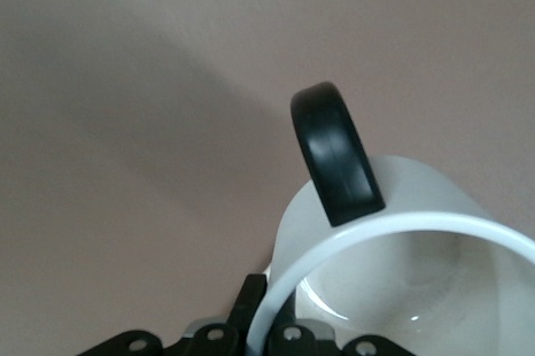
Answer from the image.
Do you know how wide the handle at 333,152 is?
0.6 inches
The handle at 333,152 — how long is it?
1.5 inches
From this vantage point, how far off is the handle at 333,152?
4.5 inches
